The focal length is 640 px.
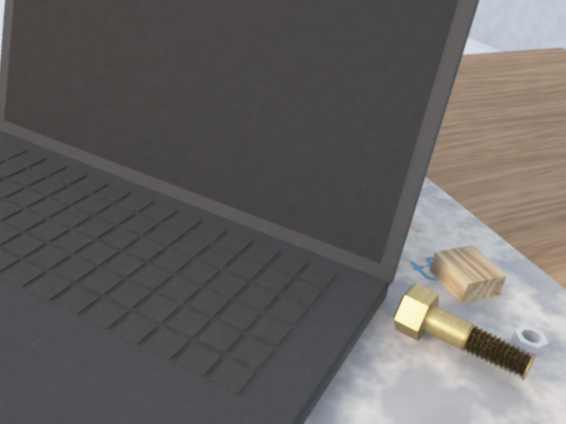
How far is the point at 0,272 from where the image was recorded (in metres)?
0.346

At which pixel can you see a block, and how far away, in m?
(467, 273), 0.388 m

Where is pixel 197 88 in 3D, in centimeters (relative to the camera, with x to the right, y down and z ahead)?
(-5.4, -7.8, 40.6)

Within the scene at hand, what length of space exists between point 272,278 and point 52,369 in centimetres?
12.9

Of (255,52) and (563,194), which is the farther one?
(563,194)

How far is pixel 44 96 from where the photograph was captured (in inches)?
18.16

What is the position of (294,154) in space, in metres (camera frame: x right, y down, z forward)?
(0.007, -0.035, 0.386)

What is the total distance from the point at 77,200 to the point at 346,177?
0.573 feet

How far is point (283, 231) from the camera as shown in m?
0.401

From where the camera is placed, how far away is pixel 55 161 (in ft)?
1.498

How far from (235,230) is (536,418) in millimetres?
201

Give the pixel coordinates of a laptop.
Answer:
[173,209]

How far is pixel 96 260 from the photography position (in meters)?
0.362

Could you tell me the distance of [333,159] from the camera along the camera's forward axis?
37.6 centimetres

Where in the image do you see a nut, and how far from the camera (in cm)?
(530,340), 36.2 cm

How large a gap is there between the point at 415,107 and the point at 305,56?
0.071 meters

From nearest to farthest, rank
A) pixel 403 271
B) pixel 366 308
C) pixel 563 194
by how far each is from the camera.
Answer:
pixel 366 308 < pixel 403 271 < pixel 563 194

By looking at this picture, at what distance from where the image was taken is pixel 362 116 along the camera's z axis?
363 mm

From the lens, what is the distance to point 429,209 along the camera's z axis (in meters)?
0.482

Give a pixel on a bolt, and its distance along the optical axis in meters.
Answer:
(456, 331), 0.337 meters

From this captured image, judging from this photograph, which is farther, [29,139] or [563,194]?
[563,194]
